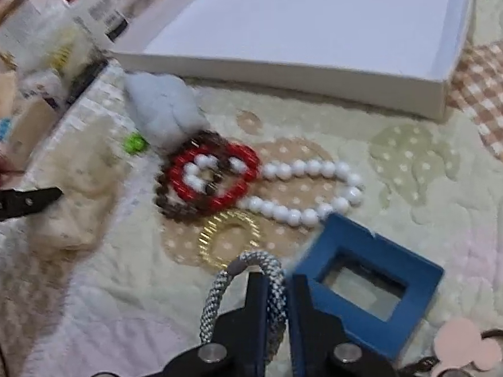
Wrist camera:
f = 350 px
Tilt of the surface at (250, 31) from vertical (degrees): 89°
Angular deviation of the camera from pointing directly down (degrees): 38°
